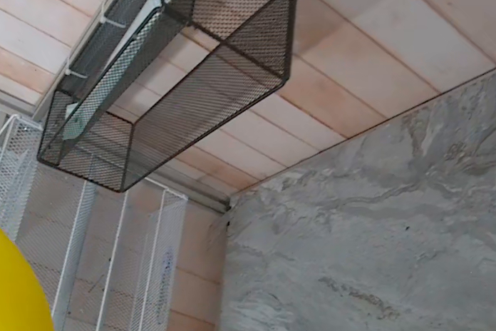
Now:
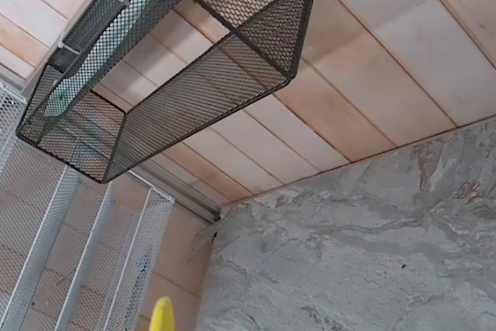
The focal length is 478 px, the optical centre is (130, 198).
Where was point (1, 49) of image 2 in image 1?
[9, 82]
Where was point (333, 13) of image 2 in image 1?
[314, 10]
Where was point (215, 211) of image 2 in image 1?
[225, 201]
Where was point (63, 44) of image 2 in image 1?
[70, 71]
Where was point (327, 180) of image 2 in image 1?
[327, 158]
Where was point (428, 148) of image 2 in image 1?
[416, 117]
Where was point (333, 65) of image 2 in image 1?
[319, 54]
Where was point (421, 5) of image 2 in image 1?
out of view
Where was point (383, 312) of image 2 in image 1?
[394, 273]
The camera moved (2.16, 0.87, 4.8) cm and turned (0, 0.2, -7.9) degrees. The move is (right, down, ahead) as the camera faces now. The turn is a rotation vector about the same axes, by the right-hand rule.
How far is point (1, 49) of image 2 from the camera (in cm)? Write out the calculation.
Same point in image 1: (9, 82)
Lens distortion: small, but non-square pixels can throw off triangulation
Estimated depth ≈ 70.6 cm
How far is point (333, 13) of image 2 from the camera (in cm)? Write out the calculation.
Same point in image 1: (314, 10)
Lens distortion: small, but non-square pixels can throw off triangulation
Estimated depth ≈ 48.3 cm
